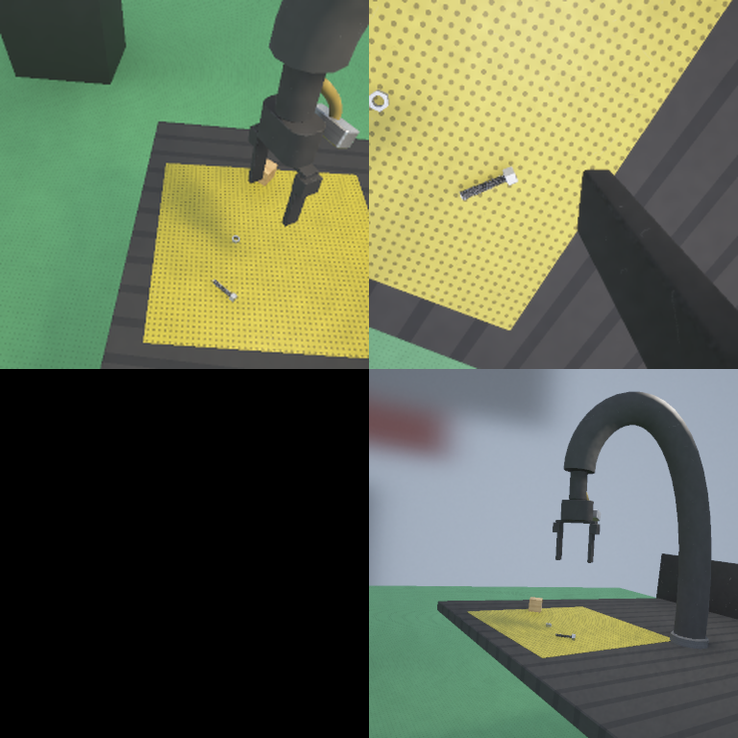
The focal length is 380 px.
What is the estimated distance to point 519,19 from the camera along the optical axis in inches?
10.01

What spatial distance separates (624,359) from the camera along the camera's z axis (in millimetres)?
410

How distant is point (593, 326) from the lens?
38.4cm

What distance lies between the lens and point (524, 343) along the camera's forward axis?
0.372 metres

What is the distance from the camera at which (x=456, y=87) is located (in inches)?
10.27

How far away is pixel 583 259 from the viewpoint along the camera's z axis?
0.350m
